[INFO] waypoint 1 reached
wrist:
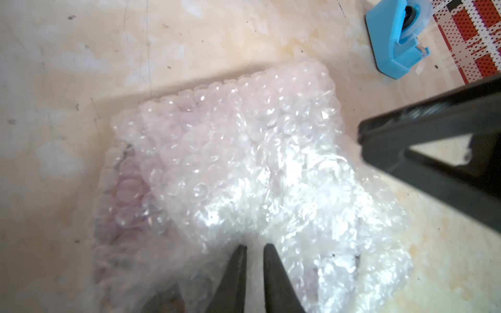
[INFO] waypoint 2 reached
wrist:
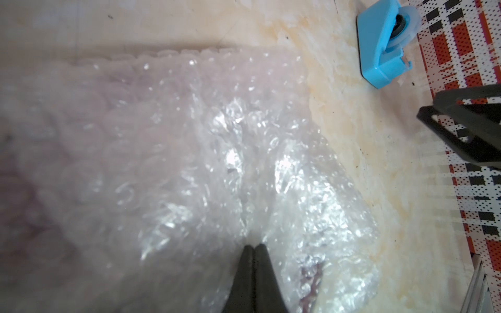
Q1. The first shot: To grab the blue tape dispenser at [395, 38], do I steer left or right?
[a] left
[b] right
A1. [b] right

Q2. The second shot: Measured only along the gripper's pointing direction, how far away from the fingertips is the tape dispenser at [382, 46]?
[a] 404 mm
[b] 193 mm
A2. [b] 193 mm

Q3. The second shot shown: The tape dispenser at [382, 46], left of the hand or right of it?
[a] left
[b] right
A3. [b] right

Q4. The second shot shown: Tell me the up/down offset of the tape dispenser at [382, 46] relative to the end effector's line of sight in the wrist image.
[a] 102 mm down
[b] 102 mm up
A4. [b] 102 mm up

